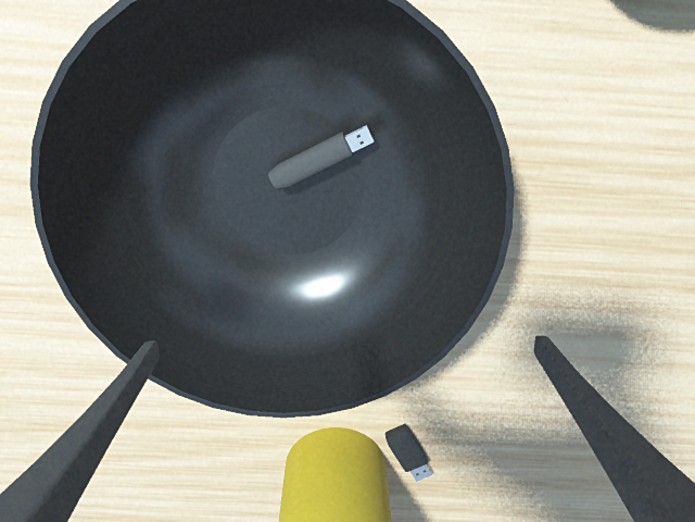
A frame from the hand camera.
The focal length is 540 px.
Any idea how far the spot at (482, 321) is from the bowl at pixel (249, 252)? roughly 0.141 metres
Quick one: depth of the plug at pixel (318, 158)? roughly 0.261 metres
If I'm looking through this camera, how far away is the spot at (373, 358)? roughly 0.272 metres
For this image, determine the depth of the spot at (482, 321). roughly 0.319 metres
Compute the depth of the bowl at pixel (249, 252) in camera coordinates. roughly 0.294 metres
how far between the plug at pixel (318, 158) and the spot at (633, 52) roughly 0.160 metres
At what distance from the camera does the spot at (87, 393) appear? roughly 0.335 metres
